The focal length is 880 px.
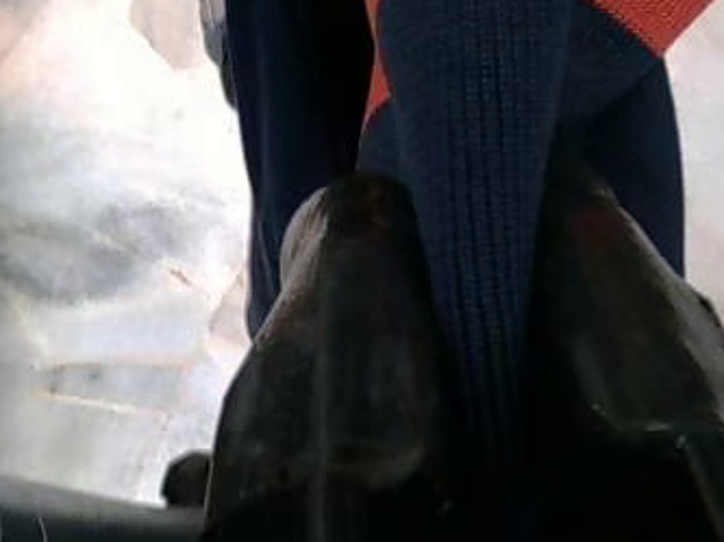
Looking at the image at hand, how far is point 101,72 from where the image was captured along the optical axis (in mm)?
880

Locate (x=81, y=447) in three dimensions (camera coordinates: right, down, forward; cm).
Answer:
(-25.3, 15.8, 80.0)

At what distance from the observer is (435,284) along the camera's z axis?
64 millimetres

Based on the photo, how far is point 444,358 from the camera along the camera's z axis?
0.06 meters

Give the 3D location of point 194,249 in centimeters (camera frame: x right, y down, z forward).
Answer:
(-15.6, -2.1, 82.0)

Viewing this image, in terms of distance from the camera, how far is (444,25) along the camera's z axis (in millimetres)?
66

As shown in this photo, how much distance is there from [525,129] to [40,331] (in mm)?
833

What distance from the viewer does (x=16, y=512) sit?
200 millimetres

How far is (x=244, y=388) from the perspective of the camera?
0.209 feet

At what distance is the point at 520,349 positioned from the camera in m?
0.06

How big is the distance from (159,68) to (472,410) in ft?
2.82

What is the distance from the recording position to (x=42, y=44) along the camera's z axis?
2.957ft

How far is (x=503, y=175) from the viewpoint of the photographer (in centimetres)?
6.4

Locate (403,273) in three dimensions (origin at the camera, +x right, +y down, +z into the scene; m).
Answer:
(0.003, 0.000, 0.064)
